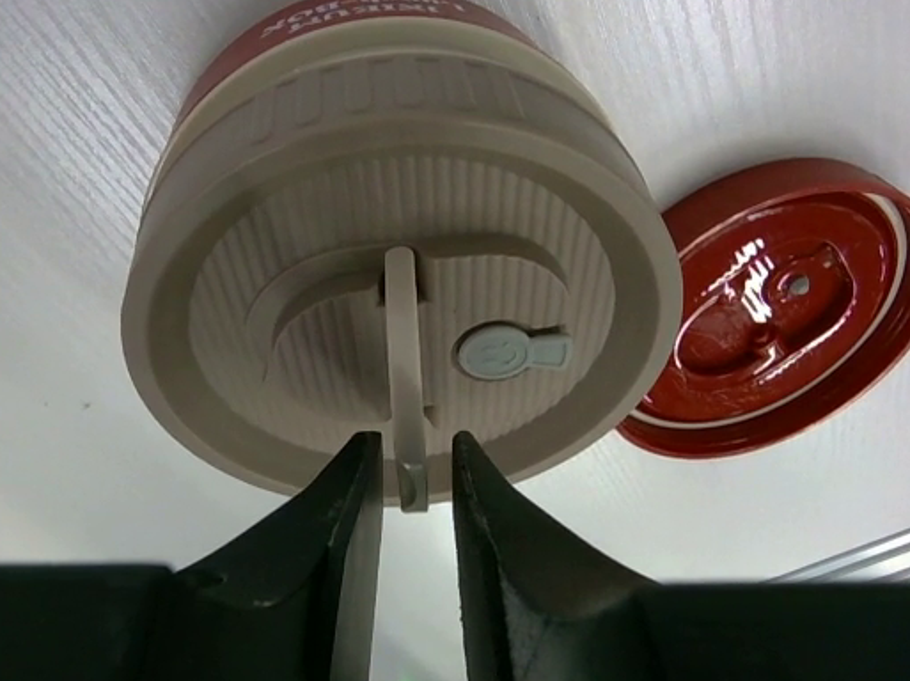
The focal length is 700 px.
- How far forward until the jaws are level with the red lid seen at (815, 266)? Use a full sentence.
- Looking down the gripper's axis, the fingertips are behind the red lid seen at (815, 266) by 0.091m.
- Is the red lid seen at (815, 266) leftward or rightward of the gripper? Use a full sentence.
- The red lid seen at (815, 266) is positioned to the gripper's right.
